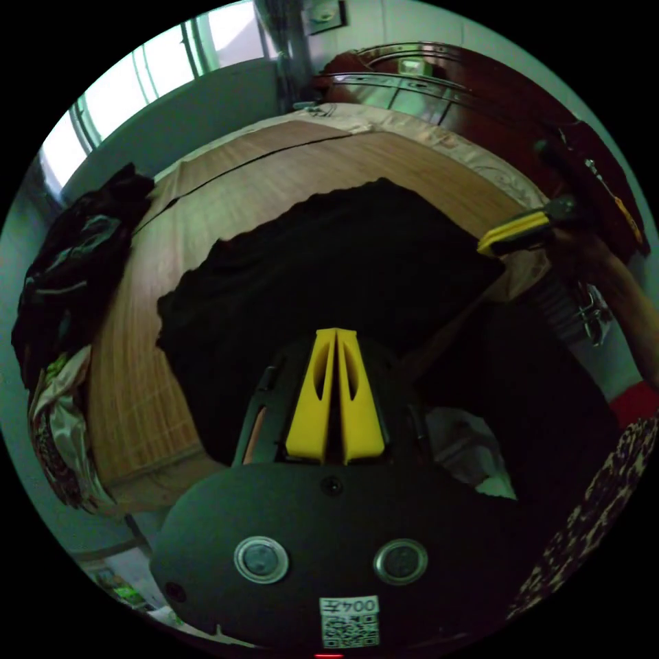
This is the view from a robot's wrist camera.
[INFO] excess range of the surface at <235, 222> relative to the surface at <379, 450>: 0.339 m
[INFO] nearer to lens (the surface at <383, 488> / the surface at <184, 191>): the surface at <383, 488>
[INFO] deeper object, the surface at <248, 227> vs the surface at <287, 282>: the surface at <248, 227>
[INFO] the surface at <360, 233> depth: 0.306 m
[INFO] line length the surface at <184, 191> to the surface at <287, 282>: 0.775 m
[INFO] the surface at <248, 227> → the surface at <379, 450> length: 0.484 m
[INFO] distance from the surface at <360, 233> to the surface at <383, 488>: 0.344 m
